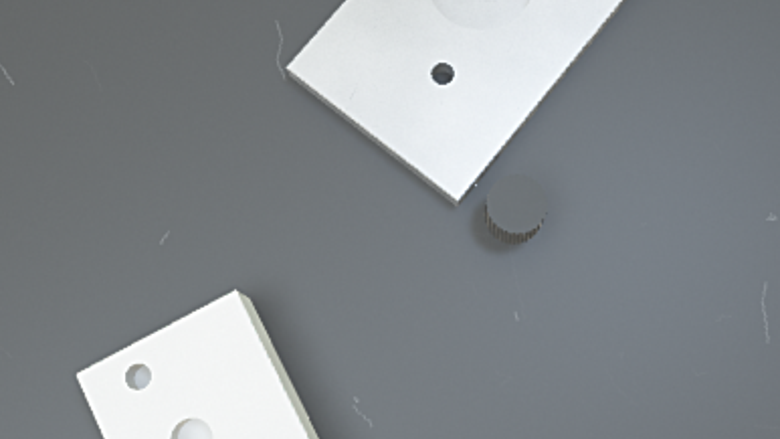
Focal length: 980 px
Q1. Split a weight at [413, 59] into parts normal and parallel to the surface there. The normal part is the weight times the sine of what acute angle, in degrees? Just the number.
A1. 90

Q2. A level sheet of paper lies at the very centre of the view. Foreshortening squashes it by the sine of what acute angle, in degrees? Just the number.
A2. 78

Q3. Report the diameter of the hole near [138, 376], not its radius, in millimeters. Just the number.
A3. 9

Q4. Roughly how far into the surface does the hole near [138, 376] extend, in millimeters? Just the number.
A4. 10

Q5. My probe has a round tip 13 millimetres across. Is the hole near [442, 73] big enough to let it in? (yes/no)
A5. no

